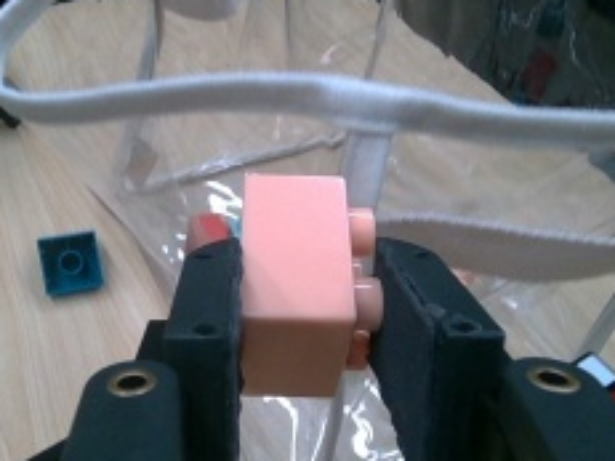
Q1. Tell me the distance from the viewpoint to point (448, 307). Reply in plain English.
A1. The distance from the camera to point (448, 307) is 0.081 meters.

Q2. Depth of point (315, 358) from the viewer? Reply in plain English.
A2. From where the picture was taken, point (315, 358) is about 0.097 meters away.

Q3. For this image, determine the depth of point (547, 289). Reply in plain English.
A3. Point (547, 289) is at a depth of 0.394 meters.

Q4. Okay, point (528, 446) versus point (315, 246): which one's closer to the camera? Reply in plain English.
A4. For point (528, 446) versus point (315, 246), closer to the camera is point (528, 446).

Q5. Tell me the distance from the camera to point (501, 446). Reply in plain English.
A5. The estimated depth of point (501, 446) from the camera is 0.074 meters.

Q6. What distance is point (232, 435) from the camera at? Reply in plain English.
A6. By my estimate, point (232, 435) is 0.075 meters from the camera.

